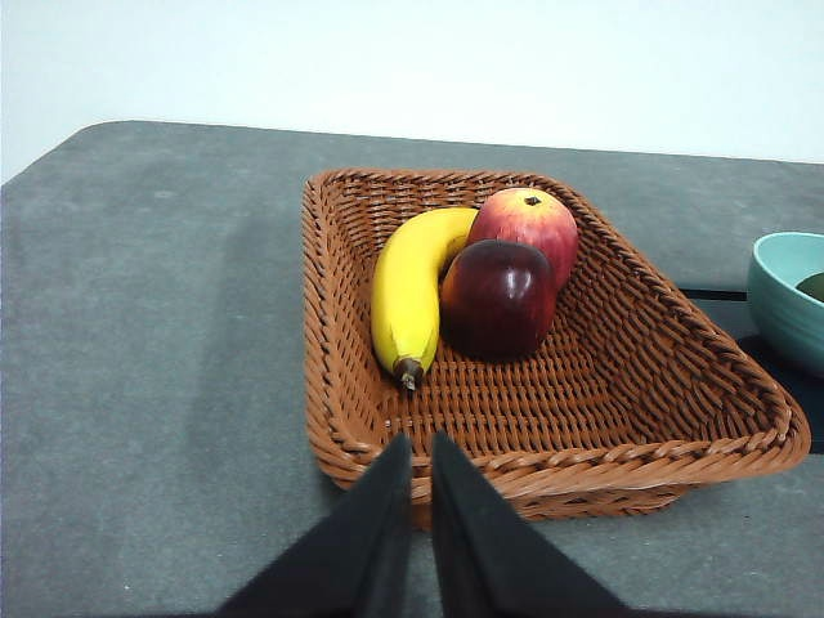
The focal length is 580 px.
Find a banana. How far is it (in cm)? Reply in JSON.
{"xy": [415, 286], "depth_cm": 31.8}
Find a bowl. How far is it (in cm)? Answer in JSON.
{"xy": [787, 299], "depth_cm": 33.3}
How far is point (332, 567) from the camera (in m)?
0.075
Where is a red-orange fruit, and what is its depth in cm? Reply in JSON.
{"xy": [527, 227], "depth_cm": 34.2}
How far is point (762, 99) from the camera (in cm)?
71.7
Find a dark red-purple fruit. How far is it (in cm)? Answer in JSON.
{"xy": [497, 296], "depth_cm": 30.3}
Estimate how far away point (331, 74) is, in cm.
65.5
